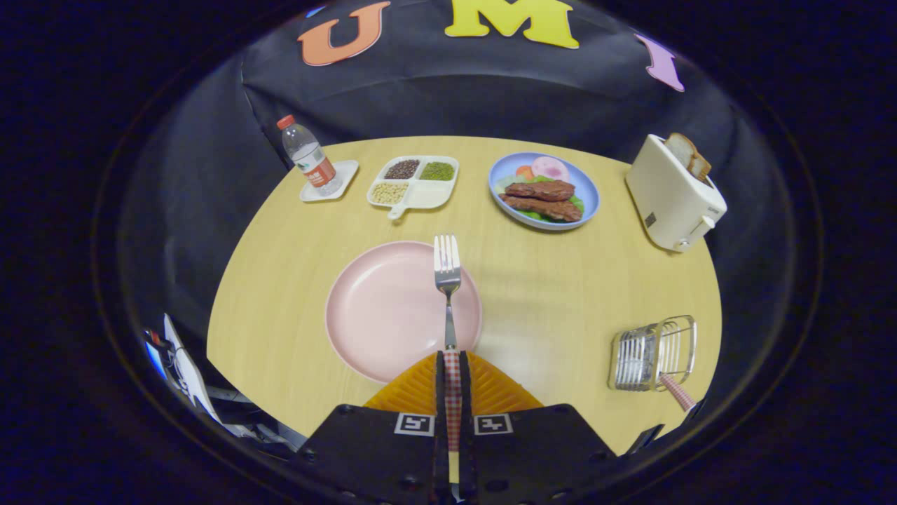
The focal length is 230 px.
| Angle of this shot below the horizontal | 61 deg |
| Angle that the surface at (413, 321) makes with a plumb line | 90 deg |
